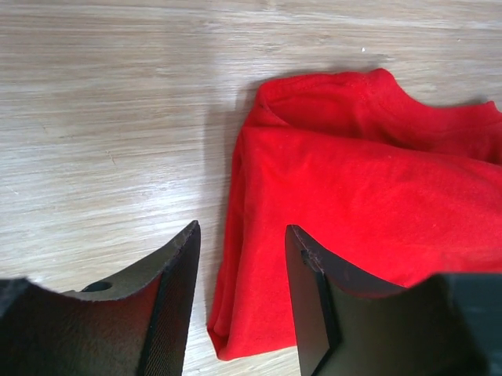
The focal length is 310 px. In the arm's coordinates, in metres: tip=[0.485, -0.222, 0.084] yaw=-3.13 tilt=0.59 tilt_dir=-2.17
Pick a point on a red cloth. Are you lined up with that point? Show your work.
Red cloth: at (369, 197)
Where the gripper would land: (211, 181)
Error right in the picture ≈ 0.096 m
Error up in the picture ≈ -0.009 m
Picture right, in the arm's axes = (cos(yaw), sin(yaw)) = (cos(-3.13), sin(-3.13)) = (-1.000, -0.012)
Picture up, in the arm's axes = (-sin(yaw), cos(yaw)) = (0.012, -1.000)
Move = error right × picture right + error up × picture up = 0.096 × (-1.000, -0.012) + (-0.009) × (0.012, -1.000) = (-0.096, 0.008) m
New position = tip + move = (0.485, -0.222) + (-0.096, 0.008) = (0.389, -0.214) m
Length of the move = √((-0.096)² + 0.008²) = 0.096 m
Lined up (within 0.02 m)? 0.096 ≥ 0.02, so no
